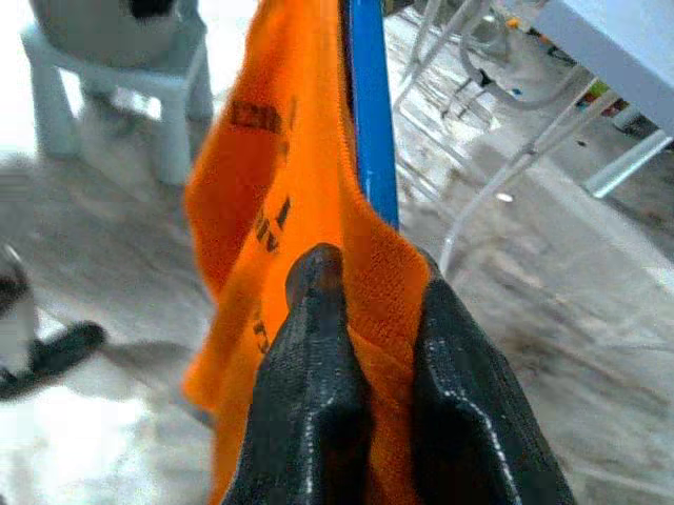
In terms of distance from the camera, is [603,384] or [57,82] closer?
[57,82]

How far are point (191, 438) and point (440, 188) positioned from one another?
39.28 inches

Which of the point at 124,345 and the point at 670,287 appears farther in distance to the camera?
the point at 670,287

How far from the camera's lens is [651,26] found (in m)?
0.609

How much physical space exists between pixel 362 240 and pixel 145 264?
0.975 m

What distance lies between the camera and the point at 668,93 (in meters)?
0.521

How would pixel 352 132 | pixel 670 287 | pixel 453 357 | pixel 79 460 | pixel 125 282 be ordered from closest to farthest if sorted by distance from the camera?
pixel 453 357, pixel 352 132, pixel 79 460, pixel 125 282, pixel 670 287

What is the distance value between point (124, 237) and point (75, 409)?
1.211ft

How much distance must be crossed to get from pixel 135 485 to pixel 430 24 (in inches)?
43.05

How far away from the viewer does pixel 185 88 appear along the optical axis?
0.895m

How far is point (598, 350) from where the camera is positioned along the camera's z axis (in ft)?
4.146

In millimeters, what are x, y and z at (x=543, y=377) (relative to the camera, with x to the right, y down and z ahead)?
(562, 351, 1146)

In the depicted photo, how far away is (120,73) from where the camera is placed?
0.849 metres

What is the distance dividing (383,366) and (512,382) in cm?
1.8

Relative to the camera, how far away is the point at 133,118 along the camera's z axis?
1120 mm

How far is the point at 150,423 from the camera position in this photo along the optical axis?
0.799m

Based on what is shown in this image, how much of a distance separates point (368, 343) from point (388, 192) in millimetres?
31

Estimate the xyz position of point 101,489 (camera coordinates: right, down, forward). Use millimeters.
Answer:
(-401, 415, 725)

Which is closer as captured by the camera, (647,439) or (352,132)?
(352,132)

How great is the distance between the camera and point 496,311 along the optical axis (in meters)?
1.202

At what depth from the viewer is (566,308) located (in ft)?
4.270

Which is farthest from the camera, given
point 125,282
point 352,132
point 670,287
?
point 670,287

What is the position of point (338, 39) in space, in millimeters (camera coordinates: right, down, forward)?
(1, -52, 106)
